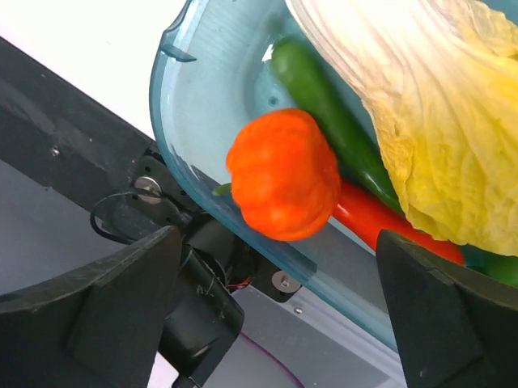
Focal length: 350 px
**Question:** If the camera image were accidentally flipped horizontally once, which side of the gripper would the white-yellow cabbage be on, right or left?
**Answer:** left

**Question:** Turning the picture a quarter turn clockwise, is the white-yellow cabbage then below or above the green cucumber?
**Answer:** below

